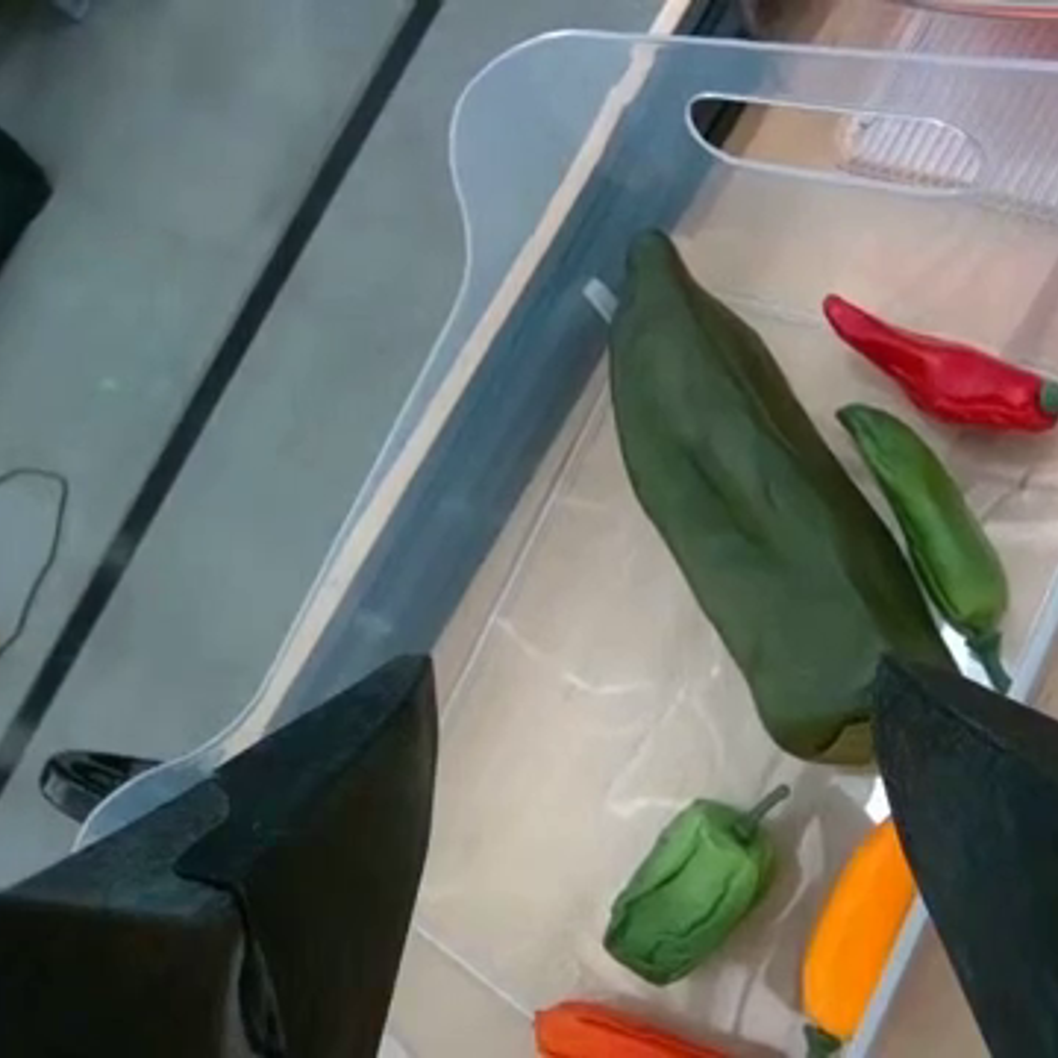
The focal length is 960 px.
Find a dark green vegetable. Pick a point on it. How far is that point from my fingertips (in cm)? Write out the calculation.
Where the fingertips would meet: at (656, 705), depth ≈ 11.0 cm
Dark green vegetable: at (771, 527), depth ≈ 18.3 cm
Ahead = object depth - fingertip depth = 18.3 - 11.0 = 7.3 cm
Right of the fingertips ≈ 2.9 cm
Down from the fingertips ≈ -2.1 cm
Straight-line distance = √(ahead² + right² + down²) = √(7.3² + 2.9² + (-2.1)²) = 8.1 cm
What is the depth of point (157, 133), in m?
2.02
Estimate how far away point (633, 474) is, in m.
0.21
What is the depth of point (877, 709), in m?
0.11
